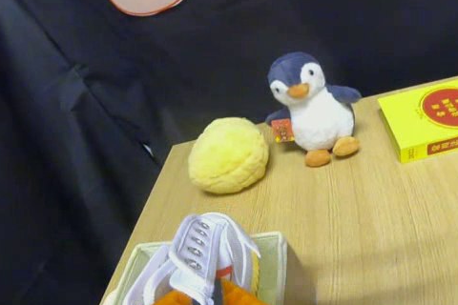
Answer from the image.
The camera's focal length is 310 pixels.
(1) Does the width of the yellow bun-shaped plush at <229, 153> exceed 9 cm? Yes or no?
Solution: Yes
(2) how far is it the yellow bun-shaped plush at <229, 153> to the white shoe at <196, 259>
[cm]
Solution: 40 cm
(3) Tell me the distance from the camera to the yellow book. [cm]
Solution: 42 cm
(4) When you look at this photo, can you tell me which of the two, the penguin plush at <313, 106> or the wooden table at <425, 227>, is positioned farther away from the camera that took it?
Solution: The penguin plush
